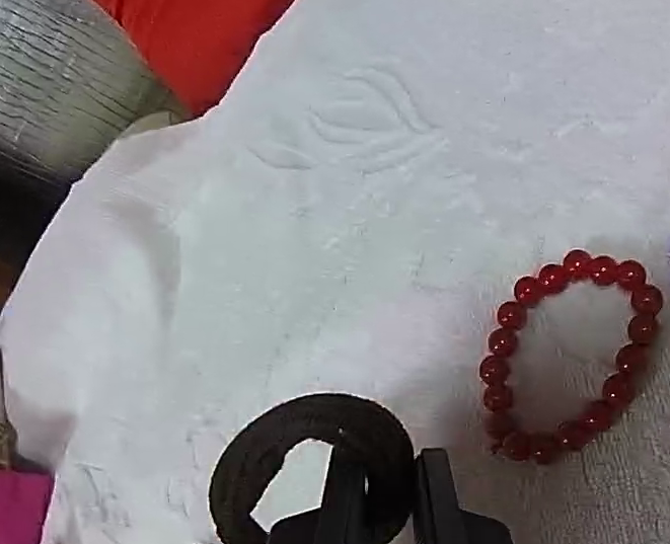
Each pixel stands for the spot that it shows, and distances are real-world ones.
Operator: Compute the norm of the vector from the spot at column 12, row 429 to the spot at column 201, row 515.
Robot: 55.7 centimetres
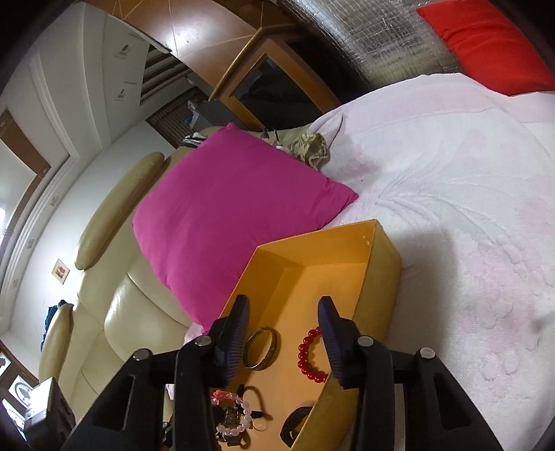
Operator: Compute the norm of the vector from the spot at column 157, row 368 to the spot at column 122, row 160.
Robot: 447.0 centimetres
